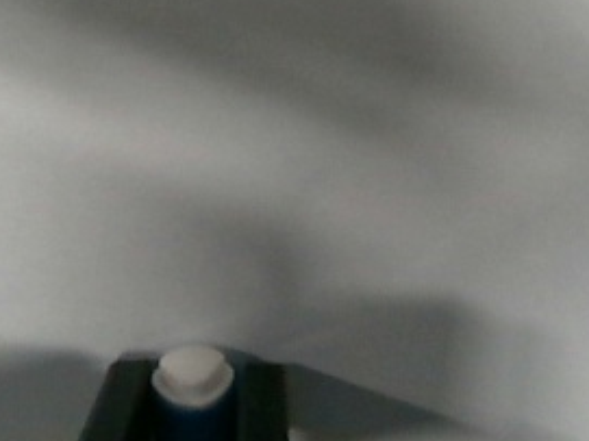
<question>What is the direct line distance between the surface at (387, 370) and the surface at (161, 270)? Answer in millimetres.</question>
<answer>47 millimeters</answer>
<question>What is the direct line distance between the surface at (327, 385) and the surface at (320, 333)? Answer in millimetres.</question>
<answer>11 millimeters</answer>
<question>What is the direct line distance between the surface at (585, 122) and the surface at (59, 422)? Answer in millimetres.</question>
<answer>114 millimeters</answer>
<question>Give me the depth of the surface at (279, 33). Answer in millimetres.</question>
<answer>140 millimeters</answer>
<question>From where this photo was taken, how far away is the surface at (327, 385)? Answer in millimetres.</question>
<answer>166 millimeters</answer>
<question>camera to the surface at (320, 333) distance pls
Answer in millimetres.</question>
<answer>162 millimeters</answer>
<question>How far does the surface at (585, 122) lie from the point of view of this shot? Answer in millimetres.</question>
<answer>146 millimeters</answer>
